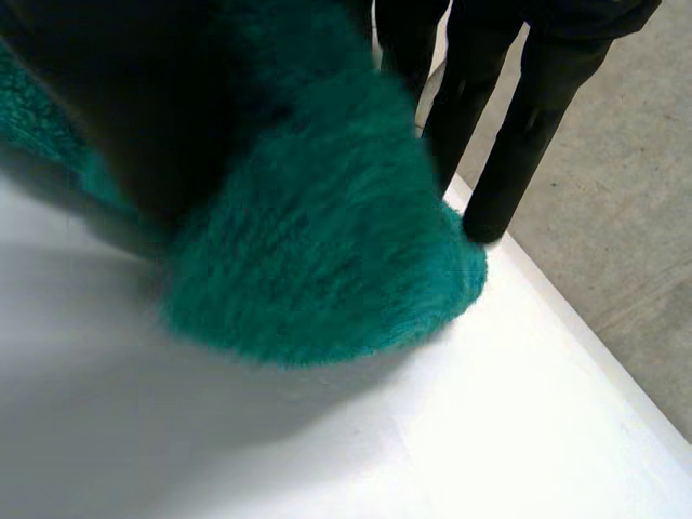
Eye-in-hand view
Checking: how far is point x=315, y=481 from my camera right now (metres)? 0.110 metres
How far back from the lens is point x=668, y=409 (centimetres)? 51.9 centimetres
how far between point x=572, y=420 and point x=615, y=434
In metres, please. 0.076 metres
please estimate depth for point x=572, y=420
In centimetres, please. 26.8 centimetres
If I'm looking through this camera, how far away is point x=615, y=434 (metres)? 0.312 metres
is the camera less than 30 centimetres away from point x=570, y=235 no
